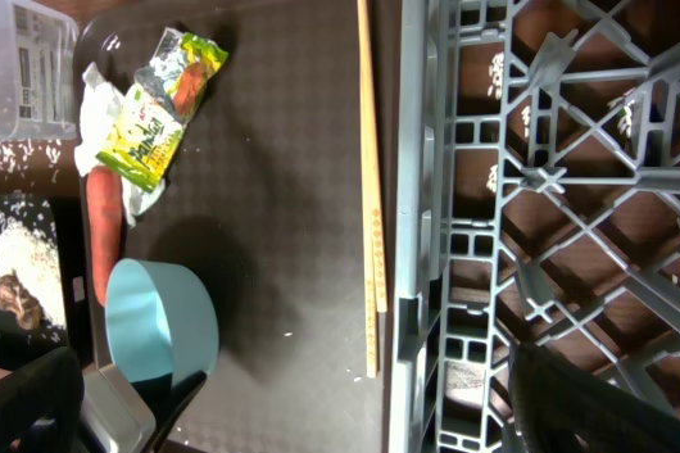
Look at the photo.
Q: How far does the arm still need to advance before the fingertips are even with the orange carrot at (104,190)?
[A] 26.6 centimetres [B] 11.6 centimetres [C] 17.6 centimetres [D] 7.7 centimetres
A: [A]
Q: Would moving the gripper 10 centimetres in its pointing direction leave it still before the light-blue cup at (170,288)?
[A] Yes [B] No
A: [A]
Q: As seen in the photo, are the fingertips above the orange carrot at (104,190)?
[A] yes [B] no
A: [B]
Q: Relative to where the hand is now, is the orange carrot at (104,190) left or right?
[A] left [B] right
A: [A]
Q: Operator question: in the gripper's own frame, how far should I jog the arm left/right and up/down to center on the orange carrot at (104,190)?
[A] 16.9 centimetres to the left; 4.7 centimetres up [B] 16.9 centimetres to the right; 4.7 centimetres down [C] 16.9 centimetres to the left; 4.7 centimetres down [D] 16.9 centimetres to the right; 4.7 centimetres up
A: [C]
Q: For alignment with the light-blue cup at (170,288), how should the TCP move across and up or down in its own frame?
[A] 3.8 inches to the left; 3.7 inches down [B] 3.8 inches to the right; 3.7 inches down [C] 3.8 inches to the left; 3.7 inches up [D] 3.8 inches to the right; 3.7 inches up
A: [A]
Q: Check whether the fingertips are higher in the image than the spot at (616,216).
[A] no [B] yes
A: [A]
